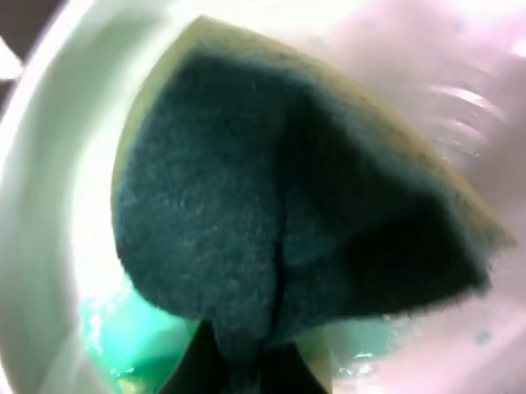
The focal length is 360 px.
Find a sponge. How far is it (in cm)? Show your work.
Position in the image: (300, 222)
Opposite edges: (160, 308), (390, 112)
Apparent span = √((390 - 160)² + (308 - 112)²) = 302 px
Physical span ≈ 6.9 cm
Distance = focal length × physical span / apparent span = 360 × 6.9 / 302 = 8.2 cm
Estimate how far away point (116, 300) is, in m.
0.090
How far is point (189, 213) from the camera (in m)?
0.073
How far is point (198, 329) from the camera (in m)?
0.077
